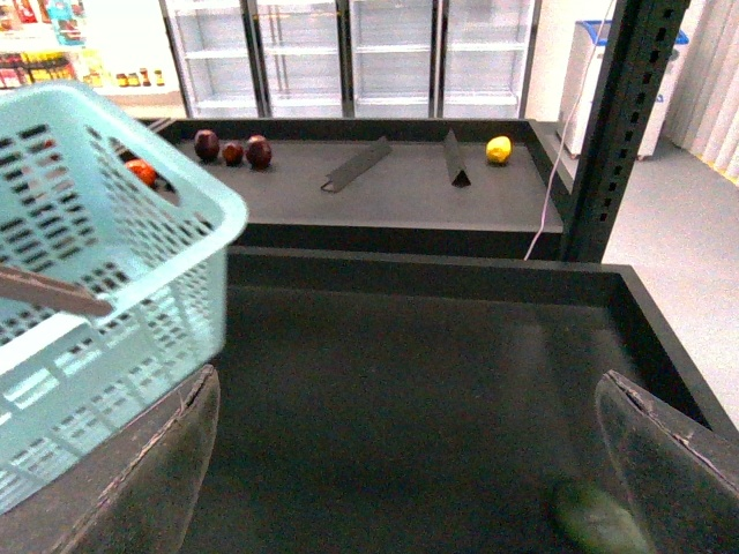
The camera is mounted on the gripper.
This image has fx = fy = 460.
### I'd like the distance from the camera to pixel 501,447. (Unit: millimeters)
approximately 547 mm

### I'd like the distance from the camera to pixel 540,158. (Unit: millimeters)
approximately 1221 mm

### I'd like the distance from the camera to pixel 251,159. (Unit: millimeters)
approximately 1325 mm

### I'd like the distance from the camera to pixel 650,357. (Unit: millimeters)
approximately 614 mm

